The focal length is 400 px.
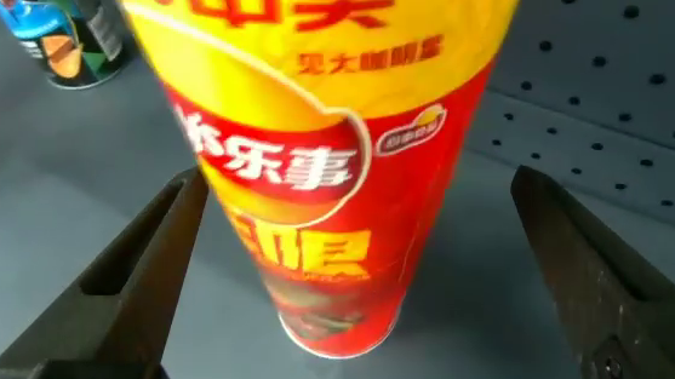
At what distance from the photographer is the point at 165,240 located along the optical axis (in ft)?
0.317

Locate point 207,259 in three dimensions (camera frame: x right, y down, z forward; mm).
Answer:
(-79, 44, 250)

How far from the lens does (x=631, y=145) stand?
0.255 m

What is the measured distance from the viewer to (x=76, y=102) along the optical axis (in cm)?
31.7

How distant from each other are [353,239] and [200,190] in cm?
5.1

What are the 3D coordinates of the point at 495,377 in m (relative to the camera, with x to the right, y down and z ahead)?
(0.089, 0.106, 0.230)

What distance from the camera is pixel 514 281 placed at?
26.5 centimetres

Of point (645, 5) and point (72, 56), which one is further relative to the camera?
point (72, 56)

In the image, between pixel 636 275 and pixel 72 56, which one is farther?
pixel 72 56

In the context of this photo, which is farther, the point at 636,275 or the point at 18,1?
the point at 18,1

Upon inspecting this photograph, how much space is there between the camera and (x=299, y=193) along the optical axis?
83mm

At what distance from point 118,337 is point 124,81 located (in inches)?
12.41

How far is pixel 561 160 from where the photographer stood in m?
0.281

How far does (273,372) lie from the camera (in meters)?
0.218

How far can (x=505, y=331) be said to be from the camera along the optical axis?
0.807 feet

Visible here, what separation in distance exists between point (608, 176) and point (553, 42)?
10.4 centimetres

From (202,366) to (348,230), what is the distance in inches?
6.47

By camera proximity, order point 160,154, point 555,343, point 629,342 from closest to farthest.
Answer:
1. point 629,342
2. point 555,343
3. point 160,154

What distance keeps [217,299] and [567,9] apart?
0.250 meters

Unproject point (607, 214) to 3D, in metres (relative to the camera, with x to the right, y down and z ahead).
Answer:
(0.192, 0.018, 0.292)

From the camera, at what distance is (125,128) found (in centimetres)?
30.6

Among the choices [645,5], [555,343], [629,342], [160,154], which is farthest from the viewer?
[160,154]

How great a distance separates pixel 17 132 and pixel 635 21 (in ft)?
1.294
